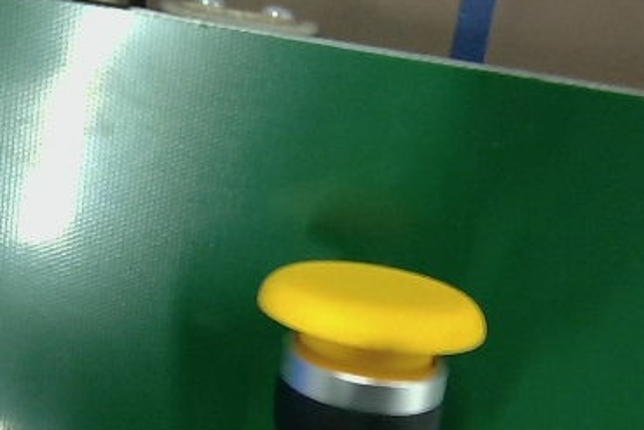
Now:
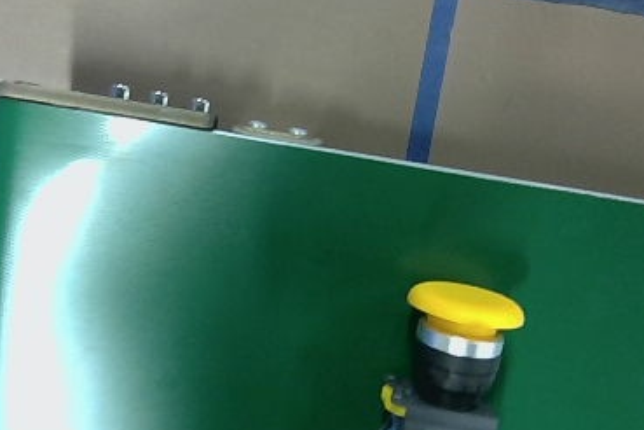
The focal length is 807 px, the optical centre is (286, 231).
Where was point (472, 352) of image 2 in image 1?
moved
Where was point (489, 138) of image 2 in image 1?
[574, 41]
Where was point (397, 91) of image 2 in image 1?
out of view
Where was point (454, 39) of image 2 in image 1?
out of view
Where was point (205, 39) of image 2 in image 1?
out of view
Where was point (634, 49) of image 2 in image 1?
out of view
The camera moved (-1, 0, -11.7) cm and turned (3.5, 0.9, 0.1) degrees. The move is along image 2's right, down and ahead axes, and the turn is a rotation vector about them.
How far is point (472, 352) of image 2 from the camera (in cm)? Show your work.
In image 1: it moved, so can't triangulate
Depth by eye ≈ 28.5 cm
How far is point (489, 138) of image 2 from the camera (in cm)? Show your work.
In image 1: (574, 41)
Lens distortion: small
Without the rotation = (574, 41) rotated by (-3.5, -0.9, -0.1) degrees = (556, 93)
Parallax in x = 556 − 489 = 67 px
Pixels from centre = 556 − 286 = 270 px
Depth = (focal length × move right − pixels from centre × move ahead) / parallax = (807 × (-1) − 270 × (-11.7)) / 67 = (-807 − (-3159)) / 67 = 2352 / 67 = 35.1 cm
